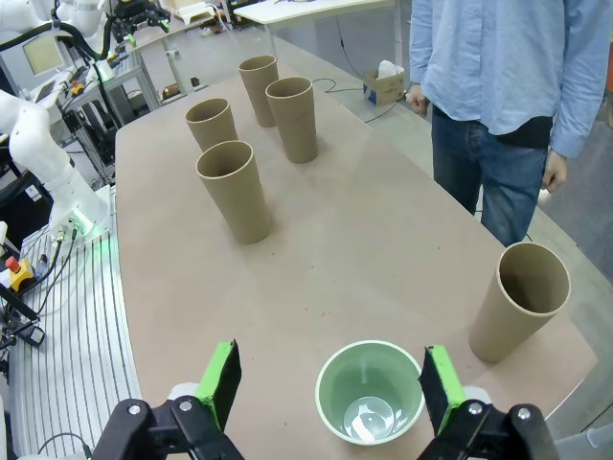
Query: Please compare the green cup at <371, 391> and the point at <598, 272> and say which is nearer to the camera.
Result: The green cup at <371, 391> is the nearer one.
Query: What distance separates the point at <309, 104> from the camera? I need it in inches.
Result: 23.4 in, roughly.
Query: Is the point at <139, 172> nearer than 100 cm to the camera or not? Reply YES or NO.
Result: YES.
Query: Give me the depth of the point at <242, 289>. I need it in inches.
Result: Maybe 20.6 in.
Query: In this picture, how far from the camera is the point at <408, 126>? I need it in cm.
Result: It's 227.5 cm away.
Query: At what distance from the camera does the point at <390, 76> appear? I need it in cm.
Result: Roughly 227.2 cm.
